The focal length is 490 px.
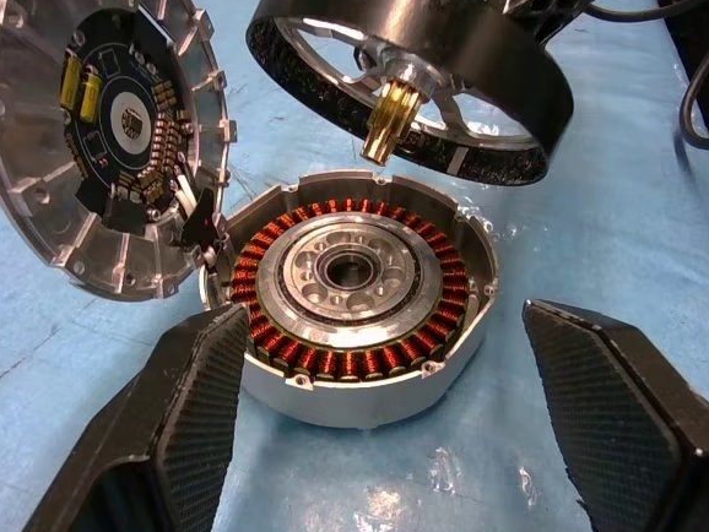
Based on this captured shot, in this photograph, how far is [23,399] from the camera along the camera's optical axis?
0.506 feet

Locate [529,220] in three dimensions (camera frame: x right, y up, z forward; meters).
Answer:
(0.077, 0.020, 0.216)

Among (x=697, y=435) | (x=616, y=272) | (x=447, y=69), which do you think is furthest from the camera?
(x=616, y=272)

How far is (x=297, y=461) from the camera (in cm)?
14.1

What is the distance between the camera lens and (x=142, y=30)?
4.89 inches

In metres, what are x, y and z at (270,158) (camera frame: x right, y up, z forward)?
(-0.043, 0.055, 0.248)

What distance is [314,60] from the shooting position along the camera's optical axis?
16.2 cm

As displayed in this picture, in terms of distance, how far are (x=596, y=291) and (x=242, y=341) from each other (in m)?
0.14

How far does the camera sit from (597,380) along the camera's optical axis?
7.7 cm

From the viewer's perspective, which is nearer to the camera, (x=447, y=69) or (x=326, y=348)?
(x=447, y=69)

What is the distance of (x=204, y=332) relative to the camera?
0.270 ft

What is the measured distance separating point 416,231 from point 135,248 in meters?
0.09

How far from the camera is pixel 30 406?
15.3 cm

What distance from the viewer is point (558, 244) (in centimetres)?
20.4

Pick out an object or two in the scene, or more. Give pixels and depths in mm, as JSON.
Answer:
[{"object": "lid", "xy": [91, 136], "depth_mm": 112}, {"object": "motor housing", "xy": [347, 288], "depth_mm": 153}]

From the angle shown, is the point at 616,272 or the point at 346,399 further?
the point at 616,272

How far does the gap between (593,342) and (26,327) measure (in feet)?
0.61

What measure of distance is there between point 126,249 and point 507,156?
12.4cm
